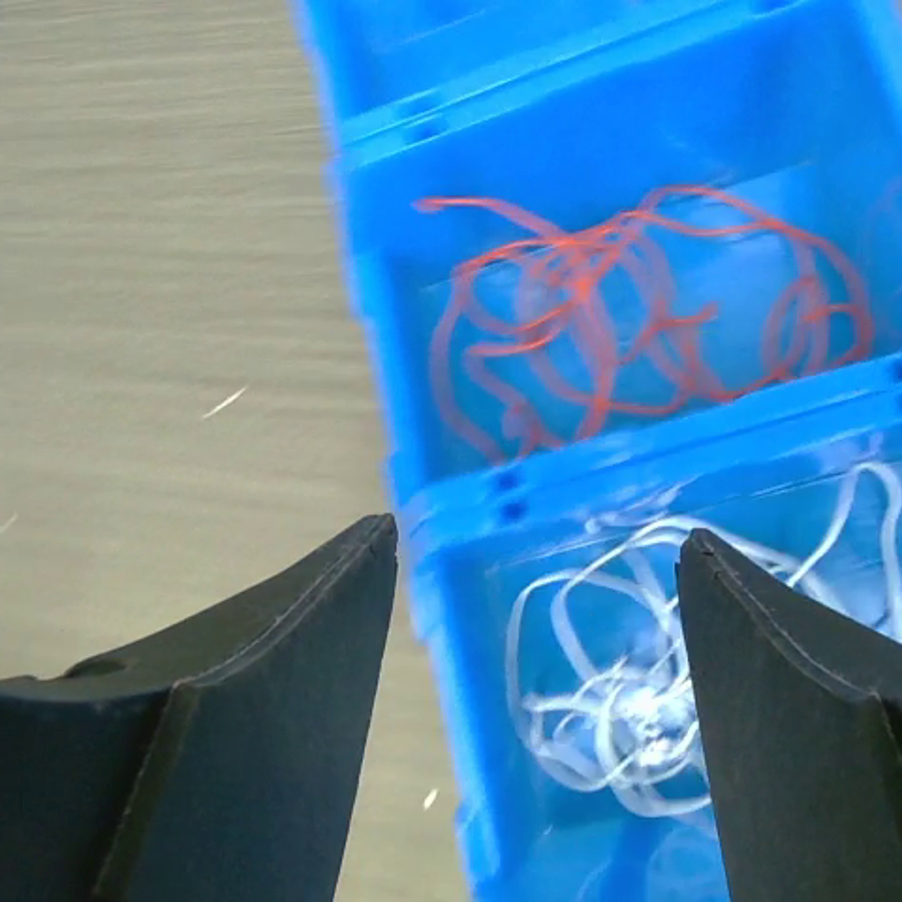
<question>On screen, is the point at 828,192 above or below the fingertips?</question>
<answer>above</answer>
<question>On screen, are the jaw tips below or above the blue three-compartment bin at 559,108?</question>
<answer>below</answer>
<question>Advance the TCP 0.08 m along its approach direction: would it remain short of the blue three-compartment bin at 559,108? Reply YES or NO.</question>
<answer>YES</answer>
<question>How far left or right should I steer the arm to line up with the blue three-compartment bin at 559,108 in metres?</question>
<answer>0.006 m right</answer>
